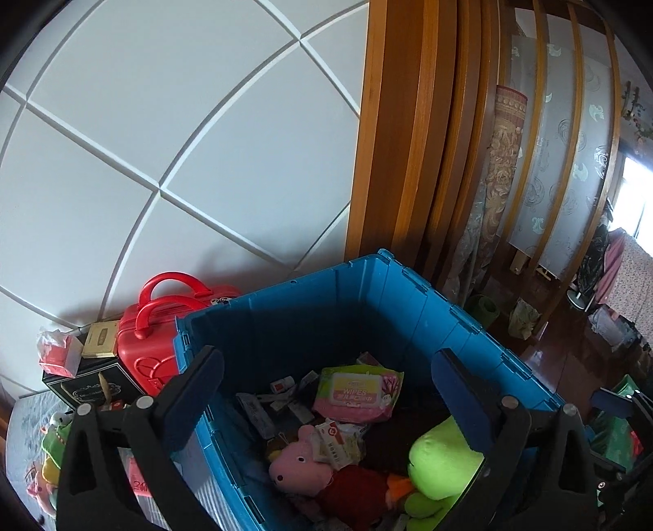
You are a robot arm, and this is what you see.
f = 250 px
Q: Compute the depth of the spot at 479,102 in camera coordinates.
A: Roughly 51.7 cm.
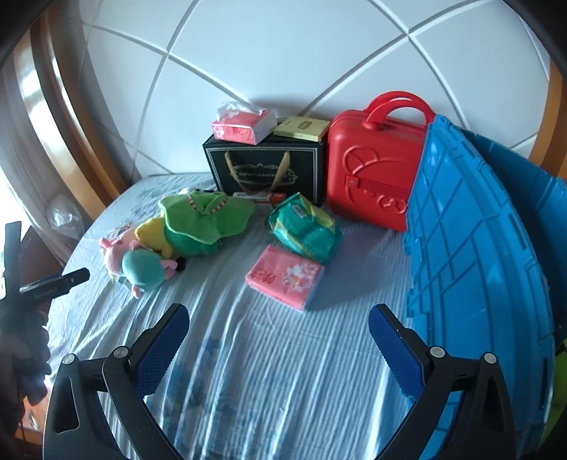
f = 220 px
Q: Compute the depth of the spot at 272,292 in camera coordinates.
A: Roughly 37.4 cm.
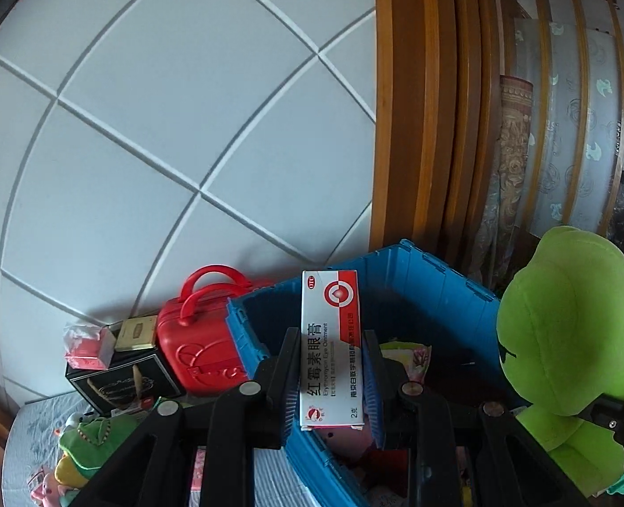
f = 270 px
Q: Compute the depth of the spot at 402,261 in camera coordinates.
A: Roughly 60.0 cm.
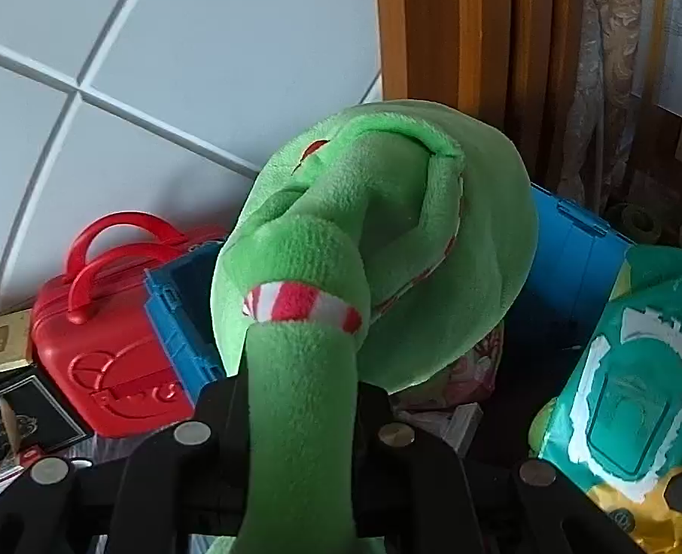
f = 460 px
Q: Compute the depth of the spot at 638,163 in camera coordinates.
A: Roughly 124.7 cm.
